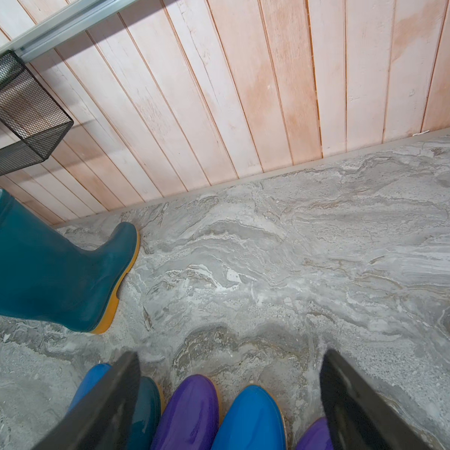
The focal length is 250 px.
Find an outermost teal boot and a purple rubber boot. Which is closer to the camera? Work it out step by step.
Outermost teal boot: at (17, 270), depth ~ 37.1 cm
Purple rubber boot: at (187, 427), depth ~ 31.7 cm
Comparison: 31.7 < 37.1
Closer to the camera: purple rubber boot
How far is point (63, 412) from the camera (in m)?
0.447
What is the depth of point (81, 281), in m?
0.470
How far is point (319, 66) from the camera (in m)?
0.430
